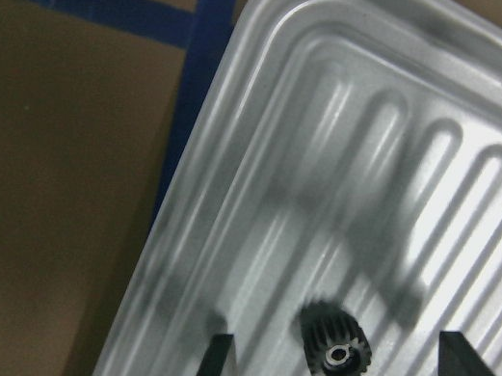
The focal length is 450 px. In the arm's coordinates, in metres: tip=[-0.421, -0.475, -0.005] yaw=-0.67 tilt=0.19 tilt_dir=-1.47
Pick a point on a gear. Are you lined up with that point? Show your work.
Gear: at (337, 352)
Spot straight below the gripper: (335, 352)
Offset right in the picture ≈ 0.000 m
Offset up in the picture ≈ 0.005 m
Picture right, in the arm's axes = (cos(yaw), sin(yaw)) = (cos(-0.67), sin(-0.67)) = (0.784, -0.621)
Picture up, in the arm's axes = (-sin(yaw), cos(yaw)) = (0.621, 0.784)
Move = offset right × picture right + offset up × picture up = 0.000 × (0.784, -0.621) + 0.005 × (0.621, 0.784) = (0.003, 0.004) m
Goal = tip + move = (-0.421, -0.475) + (0.003, 0.004) = (-0.418, -0.471) m
Distance to move = √(0.003² + 0.004²) = 0.005 m
Lined up (within 0.02 m)? 0.005 < 0.02, so yes
